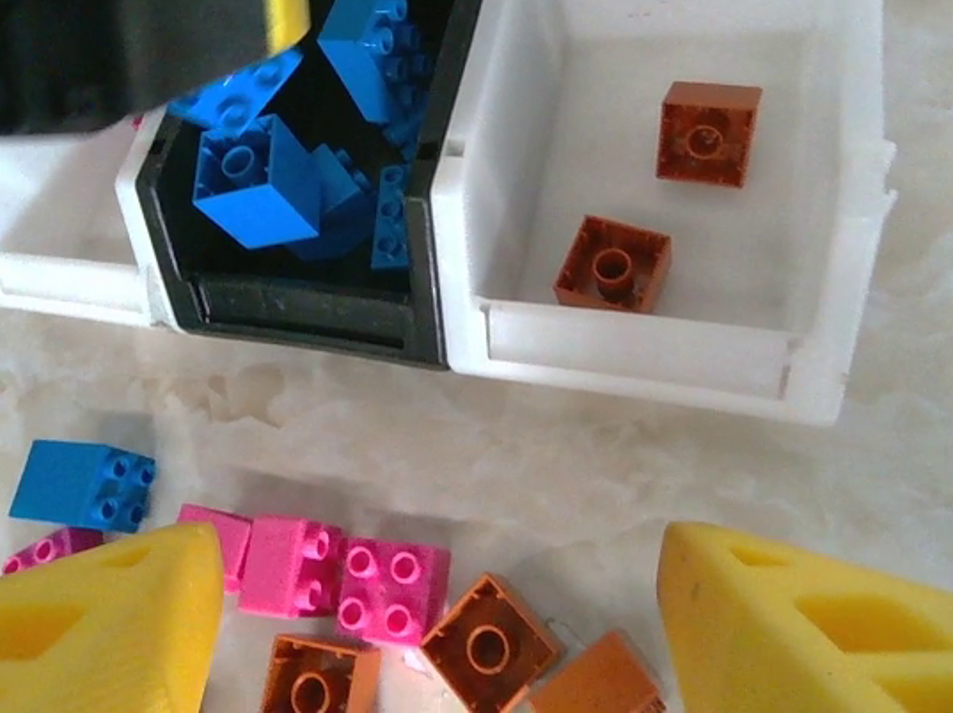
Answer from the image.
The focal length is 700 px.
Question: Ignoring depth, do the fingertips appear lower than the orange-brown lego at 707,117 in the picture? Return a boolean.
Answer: True

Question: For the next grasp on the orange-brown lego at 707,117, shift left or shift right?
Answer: Right

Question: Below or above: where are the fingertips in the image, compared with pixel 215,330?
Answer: Below

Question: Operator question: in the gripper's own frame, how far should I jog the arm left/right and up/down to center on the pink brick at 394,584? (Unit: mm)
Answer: Left: 14 mm, down: 113 mm

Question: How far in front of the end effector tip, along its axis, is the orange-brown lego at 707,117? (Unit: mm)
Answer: 180 mm

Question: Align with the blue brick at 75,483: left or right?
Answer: Left

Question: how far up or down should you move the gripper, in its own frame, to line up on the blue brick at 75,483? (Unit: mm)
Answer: Down: 113 mm

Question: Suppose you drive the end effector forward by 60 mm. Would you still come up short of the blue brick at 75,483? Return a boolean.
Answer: True

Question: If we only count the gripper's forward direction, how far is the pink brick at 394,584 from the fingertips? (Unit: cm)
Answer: 9.6 cm

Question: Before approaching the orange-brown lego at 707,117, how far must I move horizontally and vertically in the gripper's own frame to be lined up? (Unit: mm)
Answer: Right: 96 mm, up: 22 mm

